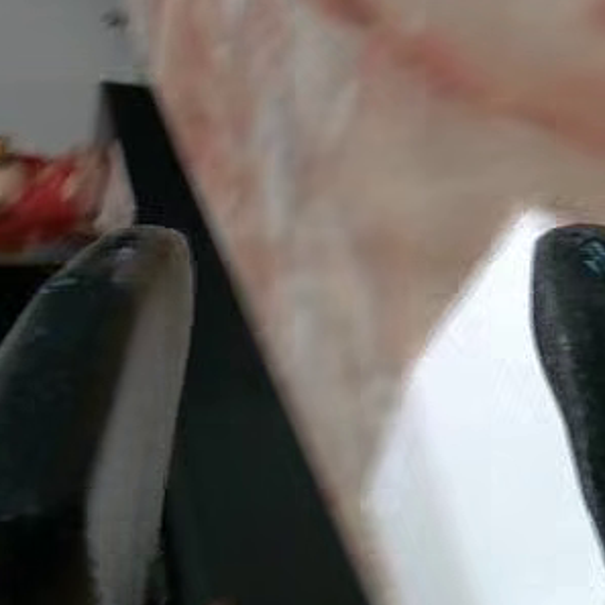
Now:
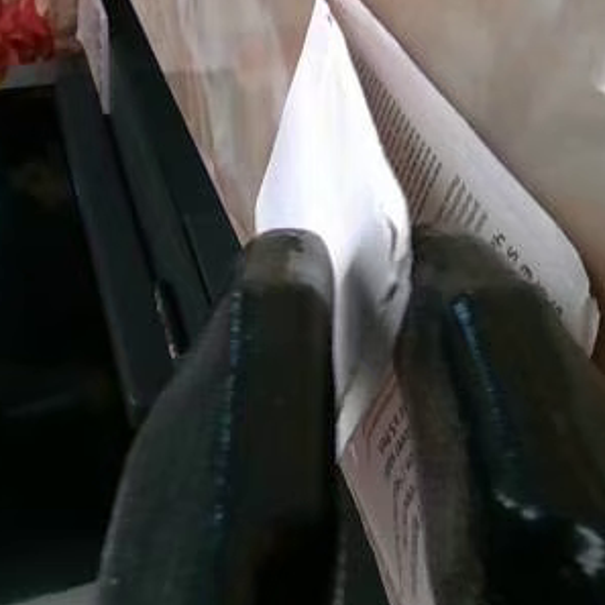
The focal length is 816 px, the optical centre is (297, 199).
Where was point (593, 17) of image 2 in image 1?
hidden
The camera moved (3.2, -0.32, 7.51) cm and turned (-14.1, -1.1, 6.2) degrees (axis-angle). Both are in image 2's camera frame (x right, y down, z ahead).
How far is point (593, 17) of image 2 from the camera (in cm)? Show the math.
Same point in image 1: hidden, so can't triangulate
Estimated depth ≈ 9.6 cm
